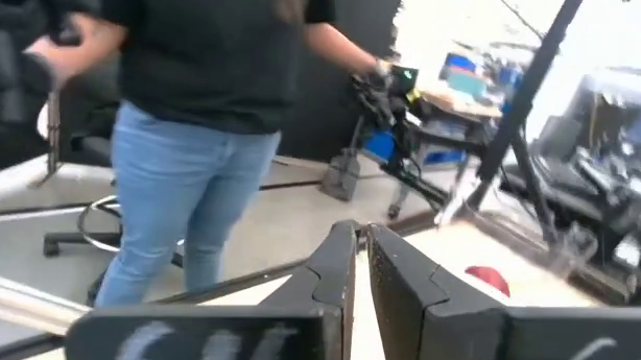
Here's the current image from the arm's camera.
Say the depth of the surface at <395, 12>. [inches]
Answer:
114.4
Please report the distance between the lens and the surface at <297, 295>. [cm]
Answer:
6.2
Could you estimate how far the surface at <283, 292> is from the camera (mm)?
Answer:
65
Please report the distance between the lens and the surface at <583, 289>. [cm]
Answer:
65.6
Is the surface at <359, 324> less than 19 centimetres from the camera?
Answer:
No.
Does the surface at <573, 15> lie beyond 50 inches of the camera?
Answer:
No.
